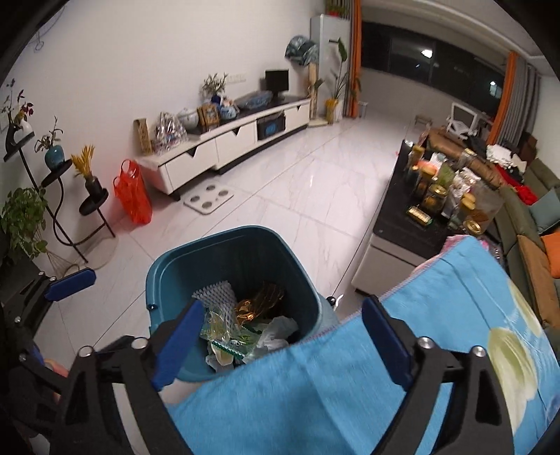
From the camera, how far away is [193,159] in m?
1.32

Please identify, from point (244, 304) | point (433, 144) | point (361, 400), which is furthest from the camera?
point (433, 144)

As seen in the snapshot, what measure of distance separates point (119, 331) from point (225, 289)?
0.86m

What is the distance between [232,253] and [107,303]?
3.406 ft

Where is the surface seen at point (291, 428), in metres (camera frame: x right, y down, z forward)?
(0.006, 0.130, 0.110)

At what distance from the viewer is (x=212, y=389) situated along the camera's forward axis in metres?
0.13

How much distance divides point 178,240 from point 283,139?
1612mm

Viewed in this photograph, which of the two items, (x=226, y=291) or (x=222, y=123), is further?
(x=222, y=123)

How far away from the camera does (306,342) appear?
0.16 m

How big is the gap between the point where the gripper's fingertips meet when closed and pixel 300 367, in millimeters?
59

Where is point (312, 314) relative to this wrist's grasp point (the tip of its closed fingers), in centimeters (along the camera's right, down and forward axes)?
(3.5, 4.8, 11.8)

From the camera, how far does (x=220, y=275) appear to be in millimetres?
347

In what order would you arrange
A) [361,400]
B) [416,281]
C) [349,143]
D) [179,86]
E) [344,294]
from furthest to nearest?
[349,143]
[179,86]
[344,294]
[416,281]
[361,400]

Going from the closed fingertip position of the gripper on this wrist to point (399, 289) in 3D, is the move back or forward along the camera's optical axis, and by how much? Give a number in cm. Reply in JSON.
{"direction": "forward", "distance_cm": 5.5}

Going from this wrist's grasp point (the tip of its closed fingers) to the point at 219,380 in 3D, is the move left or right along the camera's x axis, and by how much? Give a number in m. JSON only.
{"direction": "left", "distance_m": 0.048}

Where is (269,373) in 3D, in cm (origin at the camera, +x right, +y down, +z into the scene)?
(-0.9, 9.7, 13.9)

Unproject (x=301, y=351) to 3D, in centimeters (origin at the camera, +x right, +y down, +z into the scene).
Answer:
(1.5, 8.3, 15.1)

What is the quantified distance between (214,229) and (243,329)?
3.212ft

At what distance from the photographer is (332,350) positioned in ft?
0.49

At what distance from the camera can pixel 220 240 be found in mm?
313

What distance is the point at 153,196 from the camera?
1439mm

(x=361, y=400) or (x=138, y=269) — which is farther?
(x=138, y=269)

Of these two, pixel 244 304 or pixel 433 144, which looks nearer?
pixel 244 304

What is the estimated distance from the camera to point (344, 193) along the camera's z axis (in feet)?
4.92

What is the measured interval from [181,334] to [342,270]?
40.44 inches

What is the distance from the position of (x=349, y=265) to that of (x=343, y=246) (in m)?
0.13

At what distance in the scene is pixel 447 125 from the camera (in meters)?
2.15
